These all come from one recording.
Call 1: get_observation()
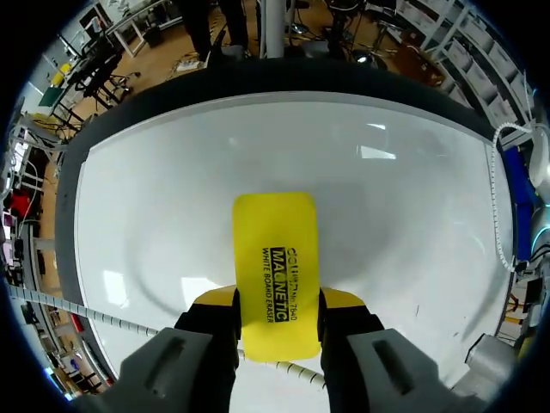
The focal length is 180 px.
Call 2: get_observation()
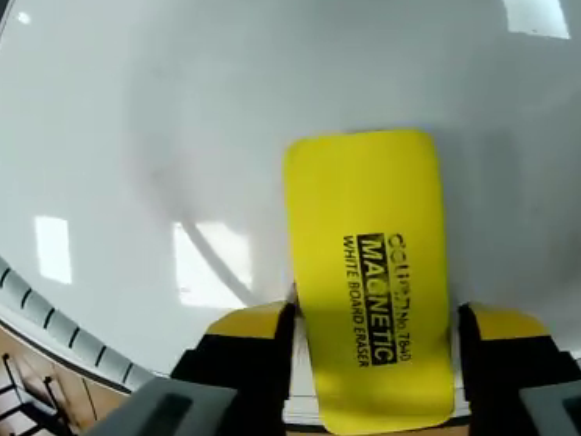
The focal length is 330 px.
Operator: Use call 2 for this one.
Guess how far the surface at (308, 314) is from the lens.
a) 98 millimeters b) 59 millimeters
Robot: a
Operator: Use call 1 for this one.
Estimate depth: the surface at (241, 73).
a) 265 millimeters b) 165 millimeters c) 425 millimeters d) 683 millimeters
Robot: b
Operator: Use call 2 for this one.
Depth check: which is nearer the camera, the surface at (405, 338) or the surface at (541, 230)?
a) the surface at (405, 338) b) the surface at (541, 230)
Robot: a
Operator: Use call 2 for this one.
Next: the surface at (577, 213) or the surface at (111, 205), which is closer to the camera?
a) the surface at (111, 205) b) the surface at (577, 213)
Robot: b
